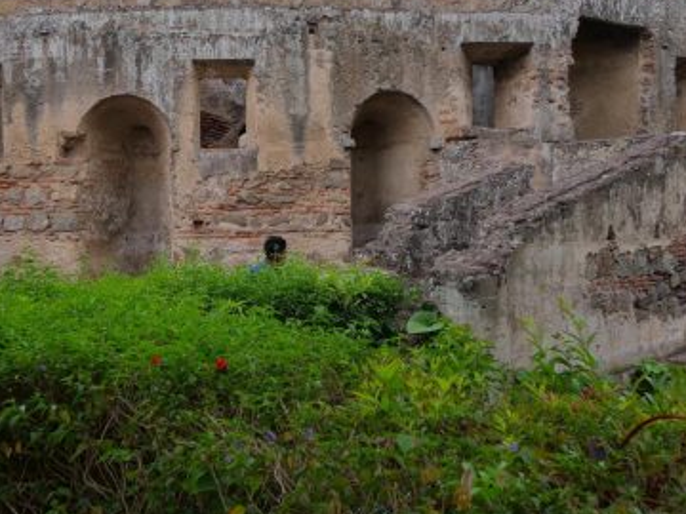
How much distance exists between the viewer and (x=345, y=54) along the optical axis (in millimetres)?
11945

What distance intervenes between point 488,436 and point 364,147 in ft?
37.0

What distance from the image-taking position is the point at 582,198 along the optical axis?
7.47 meters

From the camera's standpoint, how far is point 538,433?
8.94 feet

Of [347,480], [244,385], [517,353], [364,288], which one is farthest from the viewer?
[517,353]

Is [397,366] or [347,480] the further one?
[397,366]

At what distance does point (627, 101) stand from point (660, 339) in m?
6.64

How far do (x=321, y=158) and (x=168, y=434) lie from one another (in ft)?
30.8

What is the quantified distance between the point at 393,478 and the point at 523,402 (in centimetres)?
91

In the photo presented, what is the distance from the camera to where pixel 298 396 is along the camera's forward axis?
3.24 m

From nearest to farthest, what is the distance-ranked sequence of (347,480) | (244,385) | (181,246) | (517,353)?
(347,480) → (244,385) → (517,353) → (181,246)

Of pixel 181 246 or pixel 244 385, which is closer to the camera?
pixel 244 385

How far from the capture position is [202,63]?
469 inches

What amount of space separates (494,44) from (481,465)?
10926 millimetres

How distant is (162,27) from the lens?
38.4 feet

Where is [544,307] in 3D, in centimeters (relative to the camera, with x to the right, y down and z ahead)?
(162, 41, 705)

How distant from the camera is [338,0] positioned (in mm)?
12458

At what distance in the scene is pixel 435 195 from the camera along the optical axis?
7.96 meters

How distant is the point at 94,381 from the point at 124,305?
1147 millimetres

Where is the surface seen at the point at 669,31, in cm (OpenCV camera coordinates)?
(537, -375, 1433)

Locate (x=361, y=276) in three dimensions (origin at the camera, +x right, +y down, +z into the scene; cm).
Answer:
(11, 13, 556)

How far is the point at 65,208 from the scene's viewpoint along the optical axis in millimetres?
11921

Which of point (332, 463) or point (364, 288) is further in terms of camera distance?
point (364, 288)
